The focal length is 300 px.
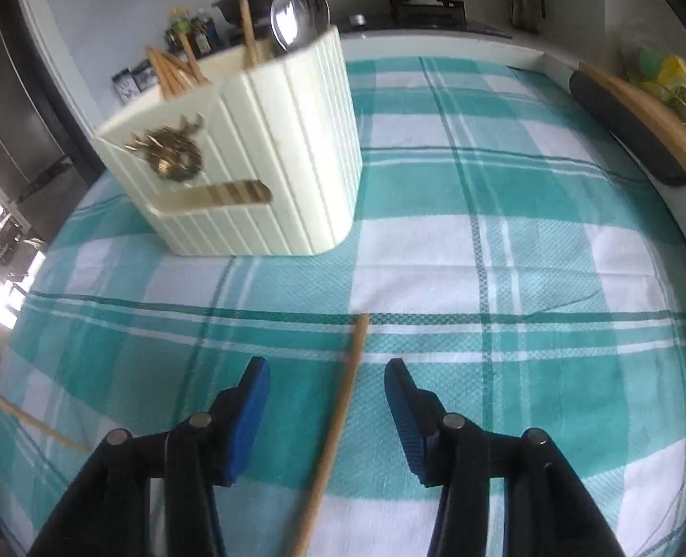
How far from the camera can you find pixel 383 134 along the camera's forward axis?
0.272 meters

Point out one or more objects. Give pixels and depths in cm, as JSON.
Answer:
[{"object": "tablecloth", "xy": [521, 266], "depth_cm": 16.5}, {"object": "holder", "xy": [253, 165], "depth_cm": 13.5}]

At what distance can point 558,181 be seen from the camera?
0.202 metres

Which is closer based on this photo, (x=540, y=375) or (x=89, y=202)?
(x=540, y=375)

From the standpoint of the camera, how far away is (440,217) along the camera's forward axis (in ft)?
0.647

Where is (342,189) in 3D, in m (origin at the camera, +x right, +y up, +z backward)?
(0.000, 0.055, -0.176)

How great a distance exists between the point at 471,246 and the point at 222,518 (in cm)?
22.0

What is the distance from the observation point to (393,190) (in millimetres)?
220

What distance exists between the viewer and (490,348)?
14.1 cm

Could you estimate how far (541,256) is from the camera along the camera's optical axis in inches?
6.54

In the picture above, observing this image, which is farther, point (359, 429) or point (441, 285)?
point (441, 285)

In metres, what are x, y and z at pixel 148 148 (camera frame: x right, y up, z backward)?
(-0.105, 0.073, -0.124)

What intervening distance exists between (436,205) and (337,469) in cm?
18.2

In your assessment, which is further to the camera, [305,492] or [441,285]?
[441,285]

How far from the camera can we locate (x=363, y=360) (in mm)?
151

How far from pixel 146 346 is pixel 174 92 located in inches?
8.16

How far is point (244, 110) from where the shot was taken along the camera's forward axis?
0.108 m

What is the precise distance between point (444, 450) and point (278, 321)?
125mm
